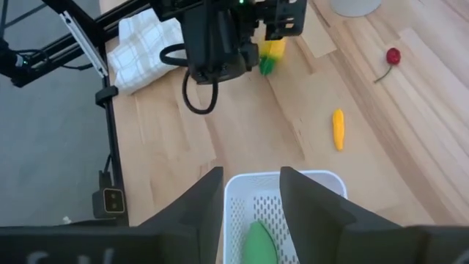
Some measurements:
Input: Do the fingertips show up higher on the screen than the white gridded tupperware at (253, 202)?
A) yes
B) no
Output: A)
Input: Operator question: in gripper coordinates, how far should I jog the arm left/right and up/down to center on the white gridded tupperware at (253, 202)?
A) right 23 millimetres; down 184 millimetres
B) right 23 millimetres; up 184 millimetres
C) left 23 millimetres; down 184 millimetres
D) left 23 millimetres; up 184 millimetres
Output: A)
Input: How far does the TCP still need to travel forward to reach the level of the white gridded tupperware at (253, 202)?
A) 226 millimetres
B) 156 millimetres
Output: A)
